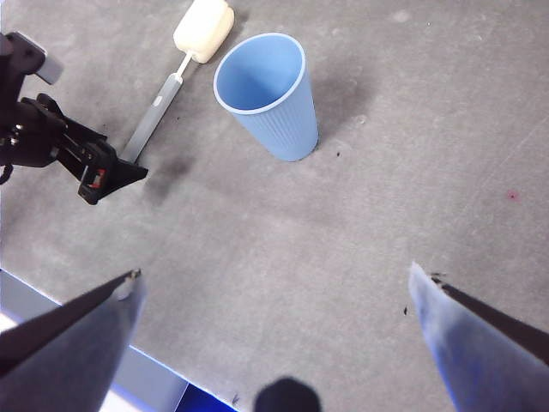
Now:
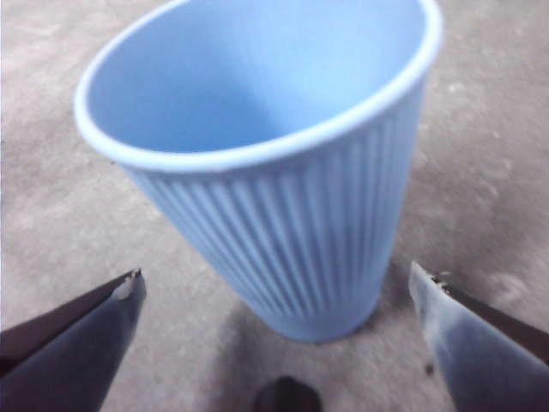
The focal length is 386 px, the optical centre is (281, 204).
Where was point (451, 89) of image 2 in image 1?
[334, 32]
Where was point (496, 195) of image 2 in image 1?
[356, 84]
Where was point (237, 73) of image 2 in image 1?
[246, 71]
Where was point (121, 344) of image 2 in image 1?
on the gripper
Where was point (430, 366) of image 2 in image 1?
[338, 153]
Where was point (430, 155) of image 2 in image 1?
[328, 72]
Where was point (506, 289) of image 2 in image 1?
[360, 120]
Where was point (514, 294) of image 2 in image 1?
[363, 121]
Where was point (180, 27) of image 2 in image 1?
[228, 65]
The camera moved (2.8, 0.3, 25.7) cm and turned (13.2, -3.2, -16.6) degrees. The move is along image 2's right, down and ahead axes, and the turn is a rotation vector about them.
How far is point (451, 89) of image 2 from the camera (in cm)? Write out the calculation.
In image 1: (334, 32)
Lens distortion: small
Corrected for the turn = (334, 32) rotated by (-13.2, 3.2, 16.6) degrees = (384, 151)
Shift in x = 384 - 451 = -67 px
Pixels from centre = 384 - 281 = 103 px
Depth = (focal length · move right - pixels from centre · move ahead) / shift = (386 · 2.8 - 103 · 25.7) / (-67) = (1080.8 - 2647.1) / (-67) = -1566.3 / (-67) = 23.4 cm
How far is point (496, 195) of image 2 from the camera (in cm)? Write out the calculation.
In image 1: (356, 84)
Lens distortion: small
Corrected for the turn = (356, 84) rotated by (-13.2, 3.2, 16.6) degrees = (393, 203)
Shift in x = 393 - 496 = -103 px
Pixels from centre = 393 - 281 = 112 px
Depth = (focal length · move right - pixels from centre · move ahead) / shift = (386 · 2.8 - 112 · 25.7) / (-103) = (1080.8 - 2878.4) / (-103) = -1797.6 / (-103) = 17.5 cm
